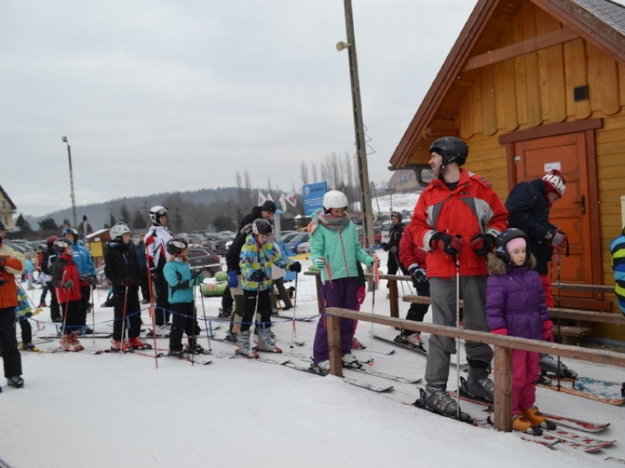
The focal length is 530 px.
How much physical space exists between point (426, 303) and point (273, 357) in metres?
2.10

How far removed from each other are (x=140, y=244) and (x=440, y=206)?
7.37 m

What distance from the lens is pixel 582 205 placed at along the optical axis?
701cm

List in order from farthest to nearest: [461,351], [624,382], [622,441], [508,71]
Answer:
[508,71]
[461,351]
[624,382]
[622,441]

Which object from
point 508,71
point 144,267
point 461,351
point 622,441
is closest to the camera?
point 622,441

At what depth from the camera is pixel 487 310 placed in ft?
13.6

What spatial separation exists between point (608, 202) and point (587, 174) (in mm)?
457

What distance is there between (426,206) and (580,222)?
12.2 feet

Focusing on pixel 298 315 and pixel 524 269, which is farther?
pixel 298 315

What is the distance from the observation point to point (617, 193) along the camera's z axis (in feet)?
22.0

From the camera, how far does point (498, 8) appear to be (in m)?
7.52

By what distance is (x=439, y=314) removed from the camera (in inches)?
180

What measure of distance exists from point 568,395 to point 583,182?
3.24 meters

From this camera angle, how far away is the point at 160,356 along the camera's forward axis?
7165mm

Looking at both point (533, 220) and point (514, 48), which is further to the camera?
point (514, 48)

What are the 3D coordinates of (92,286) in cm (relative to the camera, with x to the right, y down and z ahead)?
(-386, 93, 935)

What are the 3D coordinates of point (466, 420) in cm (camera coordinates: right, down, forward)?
(122, 149, 414)

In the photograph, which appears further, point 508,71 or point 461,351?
point 508,71

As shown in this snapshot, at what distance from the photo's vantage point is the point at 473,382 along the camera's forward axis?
4685 mm

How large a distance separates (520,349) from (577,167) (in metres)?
4.35

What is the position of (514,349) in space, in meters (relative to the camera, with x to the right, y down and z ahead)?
(1.57, 0.90, 4.04)

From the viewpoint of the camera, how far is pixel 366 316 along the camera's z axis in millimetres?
4976

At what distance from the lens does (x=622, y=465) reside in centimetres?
332
